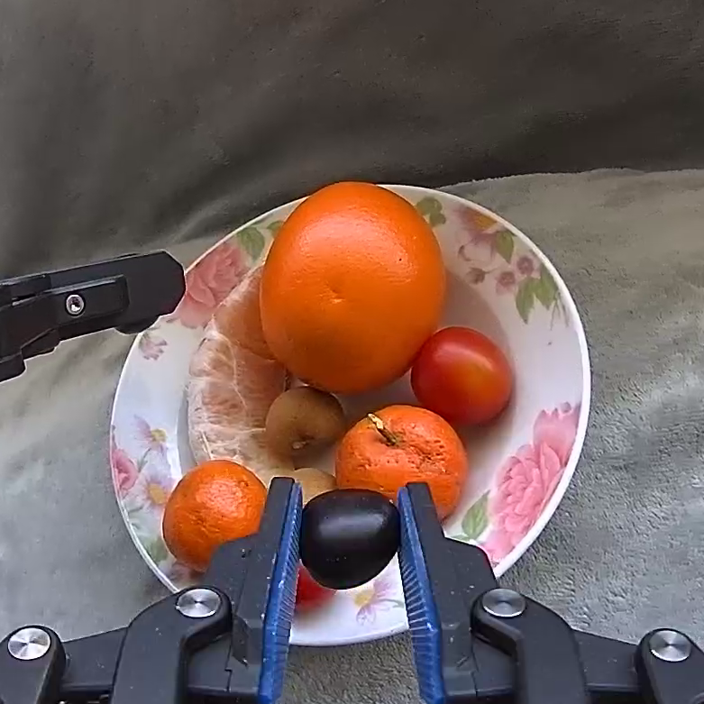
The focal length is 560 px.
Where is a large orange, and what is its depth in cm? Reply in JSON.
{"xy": [351, 289], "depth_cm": 17.0}
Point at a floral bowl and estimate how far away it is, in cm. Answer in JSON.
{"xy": [507, 289], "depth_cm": 19.6}
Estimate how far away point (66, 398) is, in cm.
27.0
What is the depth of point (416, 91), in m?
0.236
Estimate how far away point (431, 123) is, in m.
0.248
